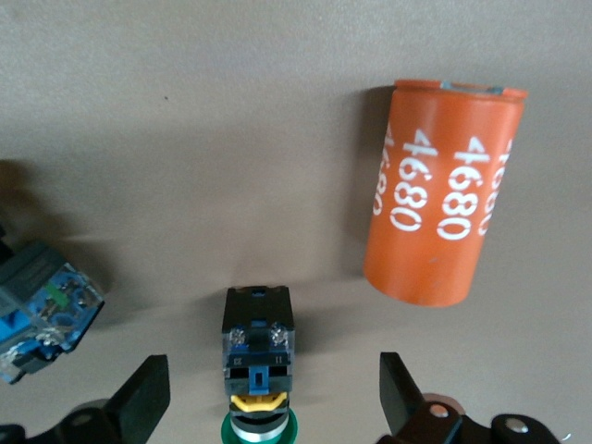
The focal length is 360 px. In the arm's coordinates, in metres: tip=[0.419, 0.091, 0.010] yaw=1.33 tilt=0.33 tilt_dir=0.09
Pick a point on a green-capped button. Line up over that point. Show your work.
Green-capped button: pixel (259, 348)
Going straight down, the gripper lands at: (276, 361)
Error right in the image ≈ -0.006 m
Error up in the image ≈ 0.018 m
Image right, in the arm's axes = (cos(yaw), sin(yaw)) = (cos(1.33), sin(1.33)) = (0.238, 0.971)
Image up, in the arm's axes = (-sin(yaw), cos(yaw)) = (-0.971, 0.238)
Move = error right · image right + error up · image up = -0.006 · (0.238, 0.971) + 0.018 · (-0.971, 0.238) = (-0.019, -0.002) m
New position = tip + move = (0.419, 0.091) + (-0.019, -0.002) = (0.400, 0.089) m
Length of the move = √((-0.019)² + (-0.002)²) = 0.019 m
Lined up already (within 0.02 m)? 0.019 < 0.02, so yes
